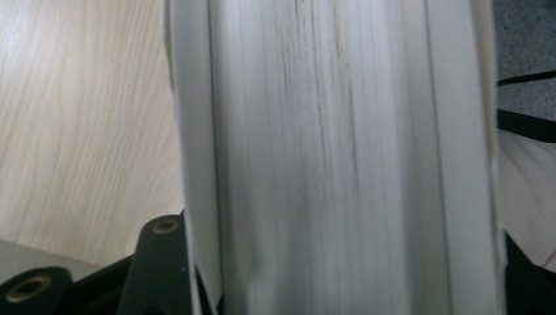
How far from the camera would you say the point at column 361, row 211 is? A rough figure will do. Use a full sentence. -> The point at column 361, row 211 is at a depth of 6 centimetres.
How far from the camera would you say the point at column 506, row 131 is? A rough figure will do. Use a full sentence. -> The point at column 506, row 131 is at a depth of 35 centimetres.
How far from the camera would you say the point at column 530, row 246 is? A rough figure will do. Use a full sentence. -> The point at column 530, row 246 is at a depth of 30 centimetres.
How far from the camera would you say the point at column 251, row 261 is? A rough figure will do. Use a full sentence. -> The point at column 251, row 261 is at a depth of 7 centimetres.
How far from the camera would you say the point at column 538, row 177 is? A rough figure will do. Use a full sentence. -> The point at column 538, row 177 is at a depth of 32 centimetres.
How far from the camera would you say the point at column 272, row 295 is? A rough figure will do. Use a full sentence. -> The point at column 272, row 295 is at a depth of 7 centimetres.
